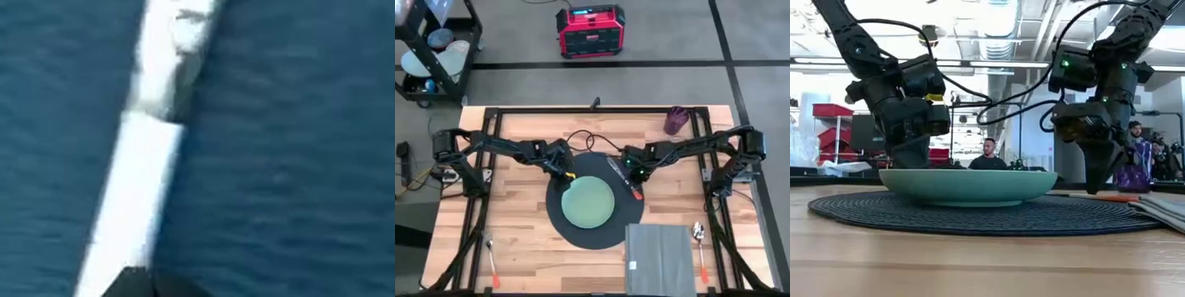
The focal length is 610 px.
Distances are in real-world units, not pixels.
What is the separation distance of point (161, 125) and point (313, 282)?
0.039m

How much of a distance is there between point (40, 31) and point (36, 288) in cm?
5.0

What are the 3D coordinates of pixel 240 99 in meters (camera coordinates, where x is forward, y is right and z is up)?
(0.108, 0.007, 0.008)

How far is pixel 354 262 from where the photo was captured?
4.39 inches

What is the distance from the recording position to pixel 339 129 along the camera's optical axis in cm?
10.8

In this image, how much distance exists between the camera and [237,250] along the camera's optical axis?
0.368ft

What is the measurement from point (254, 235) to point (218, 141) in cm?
1.8

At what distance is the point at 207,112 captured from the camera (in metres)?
0.108

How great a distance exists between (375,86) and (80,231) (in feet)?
0.187

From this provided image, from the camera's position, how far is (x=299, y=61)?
10.6 cm

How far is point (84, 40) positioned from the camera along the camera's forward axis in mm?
108

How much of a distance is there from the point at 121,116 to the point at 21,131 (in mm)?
20

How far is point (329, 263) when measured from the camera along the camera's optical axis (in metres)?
0.112

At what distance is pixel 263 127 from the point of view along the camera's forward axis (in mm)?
108

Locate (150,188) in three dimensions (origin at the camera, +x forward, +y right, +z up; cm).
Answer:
(10.9, -0.9, -0.7)

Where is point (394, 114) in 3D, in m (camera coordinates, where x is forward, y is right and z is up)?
(0.107, 0.031, 0.005)

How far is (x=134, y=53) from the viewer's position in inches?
4.17
